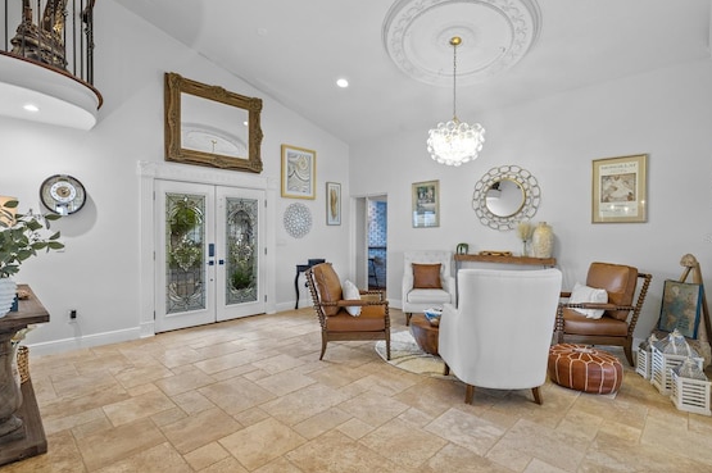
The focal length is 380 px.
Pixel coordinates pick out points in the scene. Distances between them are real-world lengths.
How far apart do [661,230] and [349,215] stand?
4.75 meters

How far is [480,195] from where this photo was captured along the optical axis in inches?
227

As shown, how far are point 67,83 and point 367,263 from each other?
557cm

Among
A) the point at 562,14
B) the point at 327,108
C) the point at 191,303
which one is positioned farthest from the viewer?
the point at 327,108

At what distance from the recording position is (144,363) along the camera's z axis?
380 centimetres

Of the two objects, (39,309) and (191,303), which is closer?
(39,309)

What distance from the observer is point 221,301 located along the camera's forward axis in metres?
5.61

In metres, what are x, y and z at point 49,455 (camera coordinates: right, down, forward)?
(-1.84, 1.32, 2.17)

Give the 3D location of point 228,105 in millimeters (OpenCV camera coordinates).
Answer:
(-1951, -1999, 5683)

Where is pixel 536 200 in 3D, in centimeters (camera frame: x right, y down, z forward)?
(245, -49, 524)

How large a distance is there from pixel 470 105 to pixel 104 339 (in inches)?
228

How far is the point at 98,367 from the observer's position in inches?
144

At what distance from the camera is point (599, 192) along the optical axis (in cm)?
471

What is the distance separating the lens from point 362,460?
2.21 meters

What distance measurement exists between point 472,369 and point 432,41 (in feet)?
10.9

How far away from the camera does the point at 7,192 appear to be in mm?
3824

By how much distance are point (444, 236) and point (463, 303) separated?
3409mm

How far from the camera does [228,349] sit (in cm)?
429

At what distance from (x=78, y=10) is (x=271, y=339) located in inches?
179

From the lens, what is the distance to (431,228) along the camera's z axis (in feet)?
20.8

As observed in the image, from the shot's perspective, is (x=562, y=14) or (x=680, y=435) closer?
(x=680, y=435)

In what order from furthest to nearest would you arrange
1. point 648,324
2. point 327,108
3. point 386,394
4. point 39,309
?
point 327,108 → point 648,324 → point 386,394 → point 39,309

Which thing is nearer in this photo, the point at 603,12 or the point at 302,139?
the point at 603,12
